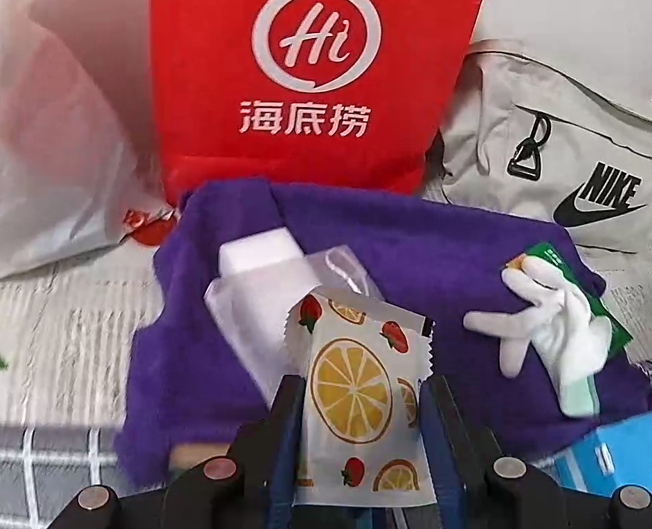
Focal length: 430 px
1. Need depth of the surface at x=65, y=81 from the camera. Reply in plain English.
Relative to the camera, the surface at x=65, y=81 sits at a depth of 21.5 cm.
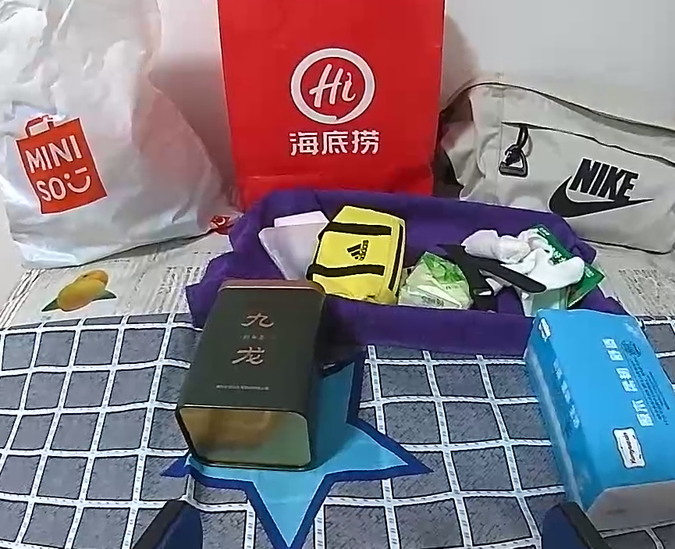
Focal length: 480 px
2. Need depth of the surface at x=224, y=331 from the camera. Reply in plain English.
Relative to the camera, the surface at x=224, y=331 sits at a depth of 30.5 cm.
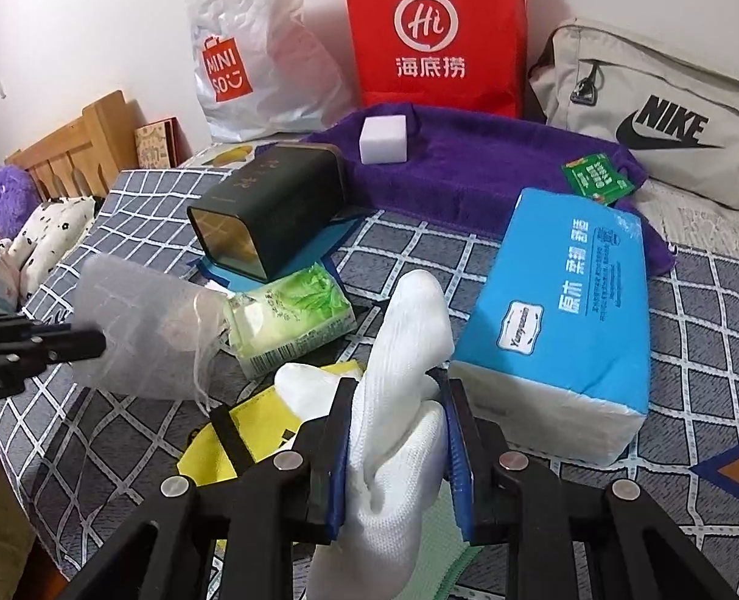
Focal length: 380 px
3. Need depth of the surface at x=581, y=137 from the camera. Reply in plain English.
Relative to the camera, the surface at x=581, y=137 sits at a depth of 35.4 cm.
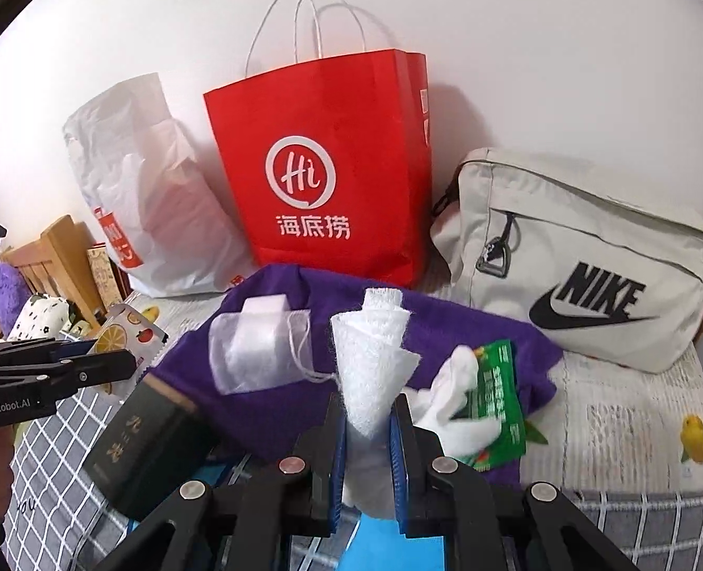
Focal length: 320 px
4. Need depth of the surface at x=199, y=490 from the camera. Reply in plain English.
Relative to the camera, the surface at x=199, y=490 sits at a depth of 5.9 cm.
